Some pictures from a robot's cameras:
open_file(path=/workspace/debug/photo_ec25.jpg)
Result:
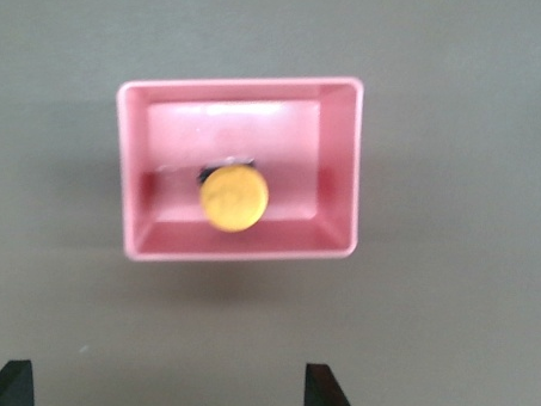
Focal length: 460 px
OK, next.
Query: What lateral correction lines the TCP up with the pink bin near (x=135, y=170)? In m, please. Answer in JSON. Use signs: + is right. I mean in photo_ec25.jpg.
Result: {"right_m": -0.032}
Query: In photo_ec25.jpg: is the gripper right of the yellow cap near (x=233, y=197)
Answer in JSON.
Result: {"answer": false}
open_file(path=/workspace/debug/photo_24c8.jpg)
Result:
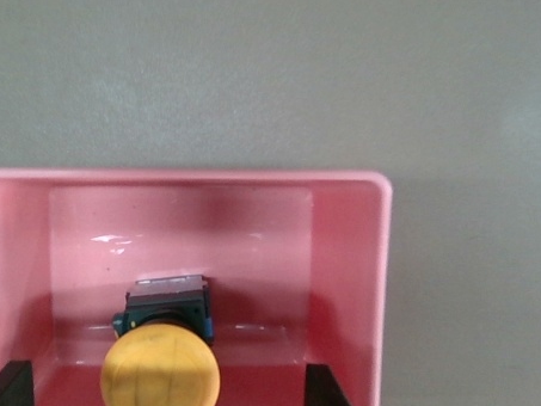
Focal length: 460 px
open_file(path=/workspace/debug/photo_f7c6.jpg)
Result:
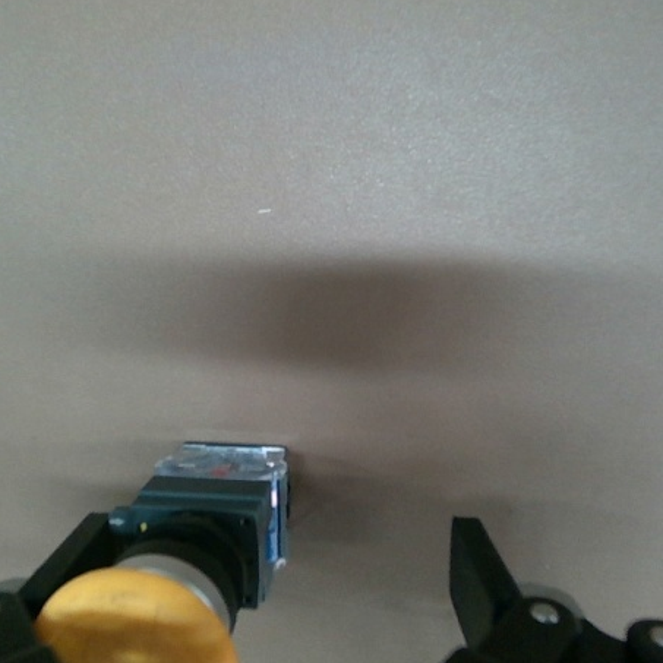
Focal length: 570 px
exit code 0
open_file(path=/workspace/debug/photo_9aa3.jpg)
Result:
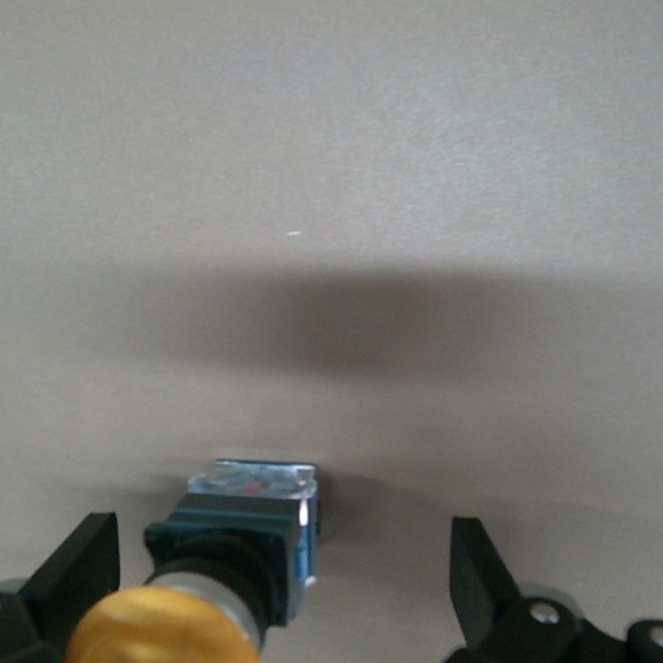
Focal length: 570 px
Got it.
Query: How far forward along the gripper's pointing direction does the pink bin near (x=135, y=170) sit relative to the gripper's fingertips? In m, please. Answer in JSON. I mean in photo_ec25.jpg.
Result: {"answer_m": 0.147}
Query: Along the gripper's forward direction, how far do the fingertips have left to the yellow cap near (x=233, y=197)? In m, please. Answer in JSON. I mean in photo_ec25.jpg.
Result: {"answer_m": 0.117}
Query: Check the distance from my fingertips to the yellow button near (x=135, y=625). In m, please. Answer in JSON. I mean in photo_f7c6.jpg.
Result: {"answer_m": 0.069}
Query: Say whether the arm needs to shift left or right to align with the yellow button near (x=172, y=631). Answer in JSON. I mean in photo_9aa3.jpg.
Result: {"answer": "left"}
